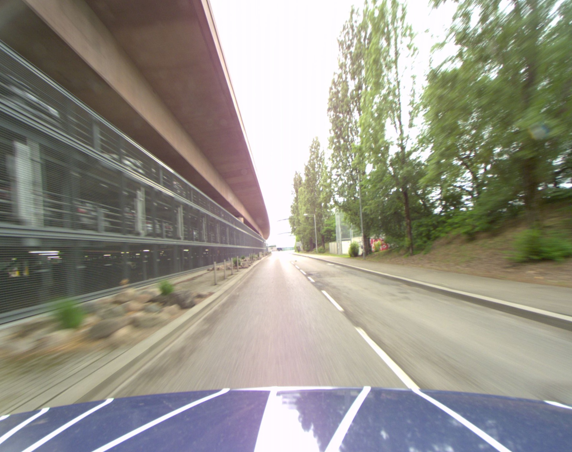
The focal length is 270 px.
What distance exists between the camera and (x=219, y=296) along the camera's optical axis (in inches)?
341

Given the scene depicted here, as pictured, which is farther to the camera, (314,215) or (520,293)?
(314,215)

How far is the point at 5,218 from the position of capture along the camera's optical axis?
651cm

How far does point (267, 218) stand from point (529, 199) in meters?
69.2

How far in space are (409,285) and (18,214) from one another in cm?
1156

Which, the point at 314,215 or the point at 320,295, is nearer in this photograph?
the point at 320,295

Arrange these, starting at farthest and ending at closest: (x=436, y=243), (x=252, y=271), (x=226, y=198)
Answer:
(x=226, y=198), (x=436, y=243), (x=252, y=271)

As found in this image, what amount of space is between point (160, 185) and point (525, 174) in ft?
51.5

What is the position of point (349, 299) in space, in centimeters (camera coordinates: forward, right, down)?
(869, 199, 235)

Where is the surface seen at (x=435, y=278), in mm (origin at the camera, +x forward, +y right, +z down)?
(11493, 6156, 2226)

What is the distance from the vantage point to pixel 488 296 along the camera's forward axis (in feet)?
24.9

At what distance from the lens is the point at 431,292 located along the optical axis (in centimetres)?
871

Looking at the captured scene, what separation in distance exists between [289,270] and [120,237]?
11.9 metres

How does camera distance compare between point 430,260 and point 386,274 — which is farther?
point 430,260

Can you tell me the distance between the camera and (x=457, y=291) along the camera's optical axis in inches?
341

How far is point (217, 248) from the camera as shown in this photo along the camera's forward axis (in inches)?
961

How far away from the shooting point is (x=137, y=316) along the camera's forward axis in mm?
6367

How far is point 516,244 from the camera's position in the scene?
1374 cm

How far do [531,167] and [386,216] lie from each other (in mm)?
17403

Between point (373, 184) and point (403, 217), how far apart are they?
208 inches

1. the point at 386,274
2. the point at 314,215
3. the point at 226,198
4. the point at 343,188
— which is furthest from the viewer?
the point at 314,215

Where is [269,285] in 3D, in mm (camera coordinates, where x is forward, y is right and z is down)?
(11946, -770, 2647)

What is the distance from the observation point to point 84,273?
24.6 feet
